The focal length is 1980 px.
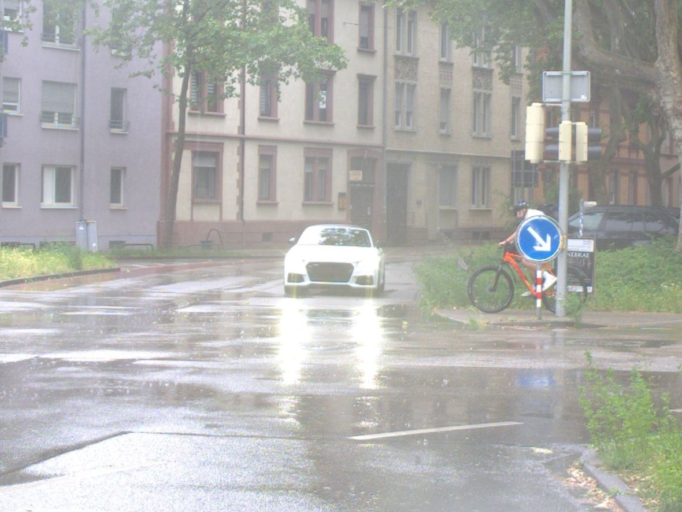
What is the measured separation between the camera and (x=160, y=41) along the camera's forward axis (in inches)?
2827

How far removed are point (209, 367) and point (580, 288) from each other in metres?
13.2

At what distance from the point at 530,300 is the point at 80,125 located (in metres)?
42.1

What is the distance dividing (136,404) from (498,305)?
46.8 ft

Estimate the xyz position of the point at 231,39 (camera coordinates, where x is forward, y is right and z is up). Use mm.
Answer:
(63481, -3516, 6921)

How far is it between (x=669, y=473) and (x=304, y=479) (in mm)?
1942

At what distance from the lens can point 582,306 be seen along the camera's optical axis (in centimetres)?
2723

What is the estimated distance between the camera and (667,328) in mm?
27443

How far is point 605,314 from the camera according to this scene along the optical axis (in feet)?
99.0

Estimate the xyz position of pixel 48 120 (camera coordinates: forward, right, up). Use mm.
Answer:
(66335, -9845, 4513)

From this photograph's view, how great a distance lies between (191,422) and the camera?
13.3m

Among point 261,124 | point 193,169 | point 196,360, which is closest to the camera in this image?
point 196,360

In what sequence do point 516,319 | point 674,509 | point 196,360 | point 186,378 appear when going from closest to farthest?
point 674,509
point 186,378
point 196,360
point 516,319

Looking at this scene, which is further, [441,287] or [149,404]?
[441,287]

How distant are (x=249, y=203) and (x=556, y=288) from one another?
4941cm

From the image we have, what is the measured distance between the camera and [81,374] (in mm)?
16170

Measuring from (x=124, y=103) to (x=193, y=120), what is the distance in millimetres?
4007

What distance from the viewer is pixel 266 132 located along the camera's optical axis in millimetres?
77752

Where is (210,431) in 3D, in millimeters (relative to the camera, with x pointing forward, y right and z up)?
(12567, -829, -1102)

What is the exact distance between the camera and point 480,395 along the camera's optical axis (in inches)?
1086

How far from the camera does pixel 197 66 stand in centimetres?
6941

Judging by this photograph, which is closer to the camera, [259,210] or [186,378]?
[186,378]

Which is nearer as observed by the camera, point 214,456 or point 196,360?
point 214,456
